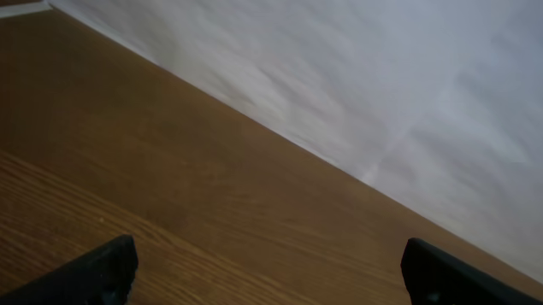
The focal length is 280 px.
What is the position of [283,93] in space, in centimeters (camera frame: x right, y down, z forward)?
(2.6, -13.0, 61.1)

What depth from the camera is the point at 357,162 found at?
2.184ft

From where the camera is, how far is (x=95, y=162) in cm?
32.5

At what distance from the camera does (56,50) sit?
1.518ft

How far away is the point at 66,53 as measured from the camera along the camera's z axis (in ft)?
1.548

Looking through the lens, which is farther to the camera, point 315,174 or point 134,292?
point 315,174

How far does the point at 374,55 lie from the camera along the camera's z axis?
553 mm

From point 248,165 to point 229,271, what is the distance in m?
0.213

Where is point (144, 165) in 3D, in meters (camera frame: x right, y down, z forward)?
(-0.168, 0.017, 0.361)

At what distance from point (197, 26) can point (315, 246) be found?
0.478 metres

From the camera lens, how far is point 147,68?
58.0 centimetres

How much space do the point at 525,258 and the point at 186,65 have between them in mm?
971

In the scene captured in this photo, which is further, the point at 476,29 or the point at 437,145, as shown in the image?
the point at 437,145

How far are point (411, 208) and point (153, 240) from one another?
25.05 inches

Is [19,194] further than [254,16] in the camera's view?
No

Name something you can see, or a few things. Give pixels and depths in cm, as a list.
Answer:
- pale wall [384, 75]: 56.7 cm

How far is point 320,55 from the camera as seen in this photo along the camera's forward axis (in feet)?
1.850

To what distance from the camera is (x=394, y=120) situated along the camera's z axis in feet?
1.992
